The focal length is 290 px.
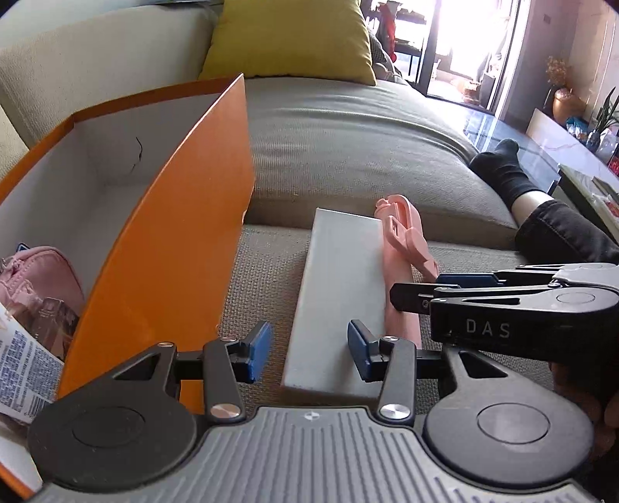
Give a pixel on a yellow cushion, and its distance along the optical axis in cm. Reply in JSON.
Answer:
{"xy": [293, 35], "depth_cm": 55.1}

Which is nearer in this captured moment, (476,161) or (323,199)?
(323,199)

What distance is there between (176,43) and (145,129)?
1.247 feet

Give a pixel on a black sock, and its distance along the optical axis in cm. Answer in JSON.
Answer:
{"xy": [503, 170], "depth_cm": 37.9}

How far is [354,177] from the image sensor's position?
0.319m

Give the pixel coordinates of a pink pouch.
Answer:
(39,274)

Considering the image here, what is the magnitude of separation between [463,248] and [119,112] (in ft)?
1.258

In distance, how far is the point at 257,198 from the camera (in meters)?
0.287

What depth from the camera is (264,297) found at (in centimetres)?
21.1

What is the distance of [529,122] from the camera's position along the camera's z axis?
1721 millimetres

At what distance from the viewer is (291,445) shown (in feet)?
0.168

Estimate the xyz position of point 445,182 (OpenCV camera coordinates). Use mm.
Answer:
(179, -105, 337)

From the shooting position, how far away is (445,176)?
0.348 meters

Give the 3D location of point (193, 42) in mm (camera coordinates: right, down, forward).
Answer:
(-264, -509, 489)

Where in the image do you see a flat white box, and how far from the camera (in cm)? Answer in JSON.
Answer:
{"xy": [341, 279], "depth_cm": 19.3}

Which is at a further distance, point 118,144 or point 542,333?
point 118,144

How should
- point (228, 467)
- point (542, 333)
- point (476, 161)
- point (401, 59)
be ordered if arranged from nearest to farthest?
point (228, 467) < point (542, 333) < point (476, 161) < point (401, 59)

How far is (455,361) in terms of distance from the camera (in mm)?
79

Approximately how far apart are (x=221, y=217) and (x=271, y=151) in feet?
0.638

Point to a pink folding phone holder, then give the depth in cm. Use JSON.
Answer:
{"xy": [402, 240], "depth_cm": 20.1}

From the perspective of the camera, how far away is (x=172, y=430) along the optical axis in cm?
5.1

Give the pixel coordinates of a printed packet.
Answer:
[23,371]

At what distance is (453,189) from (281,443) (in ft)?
1.191
